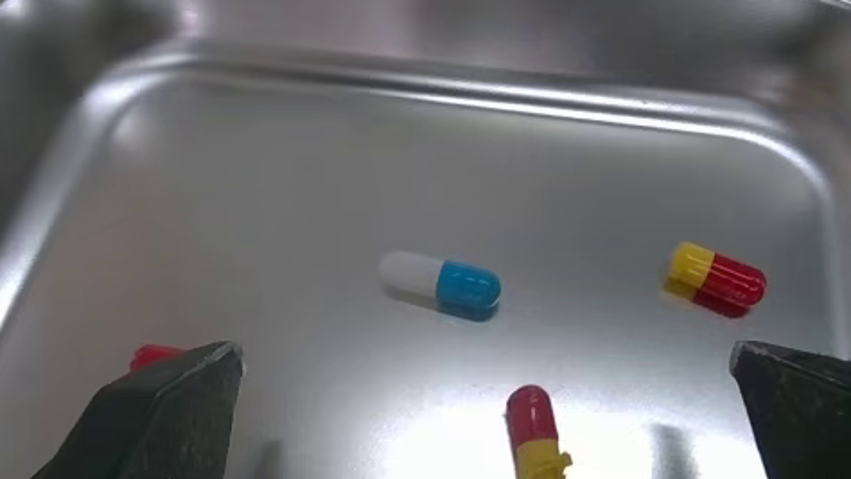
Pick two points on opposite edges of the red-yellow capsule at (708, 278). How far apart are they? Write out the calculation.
True size ≈ 1.7 cm
Edge pixels: (671, 264), (760, 298)
Size in pixels = sqrt((760 - 671)^2 + (298 - 264)^2) = 95 px
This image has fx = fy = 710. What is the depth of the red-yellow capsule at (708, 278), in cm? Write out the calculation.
Distance = focal length * true size / size in pixels = 710 * 1.7 / 95 = 12.7 cm
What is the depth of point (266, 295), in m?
0.14
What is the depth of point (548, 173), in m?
0.15
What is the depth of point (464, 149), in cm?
15.6
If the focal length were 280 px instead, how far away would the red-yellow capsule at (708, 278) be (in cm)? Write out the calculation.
Distance = focal length * true size / size in pixels = 280 * 1.7 / 95 = 5.0 cm
